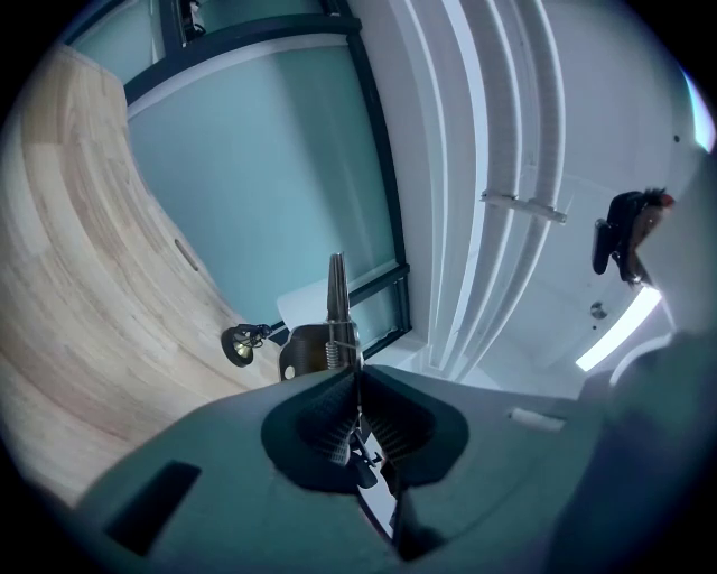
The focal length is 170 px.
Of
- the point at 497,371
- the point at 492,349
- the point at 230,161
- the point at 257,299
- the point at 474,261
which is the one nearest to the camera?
the point at 230,161

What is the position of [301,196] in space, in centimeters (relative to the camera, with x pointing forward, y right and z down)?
(81.9, -30.7, -45.9)

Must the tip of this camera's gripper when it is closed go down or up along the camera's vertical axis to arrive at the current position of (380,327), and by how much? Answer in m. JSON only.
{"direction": "down", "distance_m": 0.425}

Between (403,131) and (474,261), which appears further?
(474,261)

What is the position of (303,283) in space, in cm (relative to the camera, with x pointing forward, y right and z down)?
(108.7, -37.4, -0.1)

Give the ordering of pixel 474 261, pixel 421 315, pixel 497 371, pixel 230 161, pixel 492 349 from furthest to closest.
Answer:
pixel 492 349
pixel 497 371
pixel 421 315
pixel 474 261
pixel 230 161

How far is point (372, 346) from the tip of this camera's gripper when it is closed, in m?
1.88

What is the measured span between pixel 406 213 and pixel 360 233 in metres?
0.33

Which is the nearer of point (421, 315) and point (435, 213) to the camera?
point (435, 213)

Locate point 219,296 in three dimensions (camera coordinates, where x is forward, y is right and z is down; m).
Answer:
(0.492, -0.490, 0.046)

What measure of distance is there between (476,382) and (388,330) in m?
1.90

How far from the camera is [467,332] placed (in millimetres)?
1399

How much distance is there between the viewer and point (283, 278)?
3.298 feet

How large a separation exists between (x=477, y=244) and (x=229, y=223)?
1.50 meters

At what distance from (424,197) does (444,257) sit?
471 millimetres

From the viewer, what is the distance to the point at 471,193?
77.4 cm

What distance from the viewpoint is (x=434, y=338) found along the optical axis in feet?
6.13

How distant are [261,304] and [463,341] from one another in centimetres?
182.9

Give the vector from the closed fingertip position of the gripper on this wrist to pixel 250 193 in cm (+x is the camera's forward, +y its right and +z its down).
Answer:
(58.0, -54.2, -49.3)

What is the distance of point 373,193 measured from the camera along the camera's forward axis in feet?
3.27

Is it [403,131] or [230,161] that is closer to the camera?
[230,161]

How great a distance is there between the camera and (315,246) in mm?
999

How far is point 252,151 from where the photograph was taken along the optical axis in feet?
1.96

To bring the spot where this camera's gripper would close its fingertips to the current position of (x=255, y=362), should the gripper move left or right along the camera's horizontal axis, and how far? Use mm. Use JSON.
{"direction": "left", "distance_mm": 374}

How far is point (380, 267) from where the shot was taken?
4.388 feet

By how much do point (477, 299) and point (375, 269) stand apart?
0.81 m

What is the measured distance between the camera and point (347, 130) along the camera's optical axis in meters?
0.73
